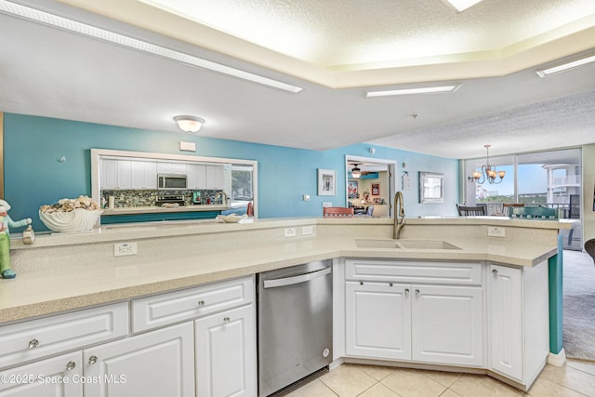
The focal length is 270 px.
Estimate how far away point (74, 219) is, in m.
1.607
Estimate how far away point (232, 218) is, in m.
2.270
